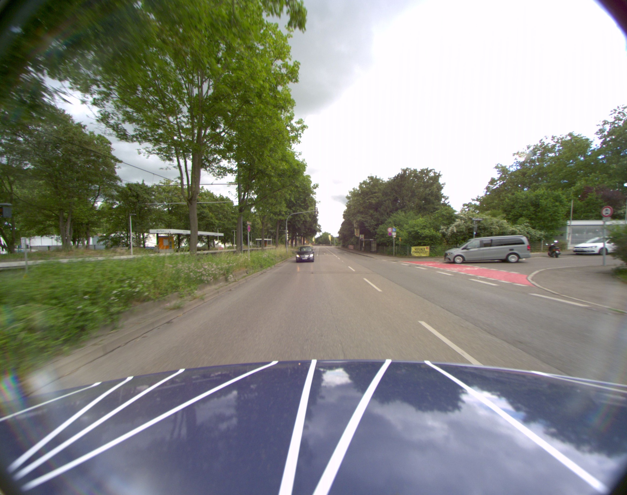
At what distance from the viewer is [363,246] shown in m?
49.0

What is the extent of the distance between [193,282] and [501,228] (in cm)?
2552

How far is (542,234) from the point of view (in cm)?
2016

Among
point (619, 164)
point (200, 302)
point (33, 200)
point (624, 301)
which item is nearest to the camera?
point (200, 302)

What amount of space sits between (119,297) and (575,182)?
200ft

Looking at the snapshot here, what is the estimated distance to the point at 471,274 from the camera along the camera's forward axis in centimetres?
1284

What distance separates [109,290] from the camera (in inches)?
179

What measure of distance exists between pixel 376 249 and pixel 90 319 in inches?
1527

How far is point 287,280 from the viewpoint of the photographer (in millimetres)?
11413

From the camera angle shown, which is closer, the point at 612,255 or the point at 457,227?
the point at 612,255

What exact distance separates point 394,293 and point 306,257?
13.7 m

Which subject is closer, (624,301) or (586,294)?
(624,301)

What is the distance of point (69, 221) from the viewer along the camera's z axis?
21734 millimetres

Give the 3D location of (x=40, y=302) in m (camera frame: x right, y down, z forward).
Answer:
(-4.49, 0.85, 3.60)

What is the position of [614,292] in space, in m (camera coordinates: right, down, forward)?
(10.41, 1.48, 7.66)

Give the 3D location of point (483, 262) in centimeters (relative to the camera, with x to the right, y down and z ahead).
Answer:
(1241, 90, 1621)

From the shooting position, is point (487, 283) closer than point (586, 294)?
No

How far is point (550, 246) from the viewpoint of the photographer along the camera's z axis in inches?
818

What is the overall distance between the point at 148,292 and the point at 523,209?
30844 millimetres

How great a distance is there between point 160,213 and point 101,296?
104ft

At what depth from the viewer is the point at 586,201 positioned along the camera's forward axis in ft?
77.6

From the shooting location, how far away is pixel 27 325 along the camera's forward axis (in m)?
3.06

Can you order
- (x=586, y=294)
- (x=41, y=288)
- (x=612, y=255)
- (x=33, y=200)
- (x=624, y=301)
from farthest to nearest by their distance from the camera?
(x=33, y=200)
(x=612, y=255)
(x=586, y=294)
(x=624, y=301)
(x=41, y=288)
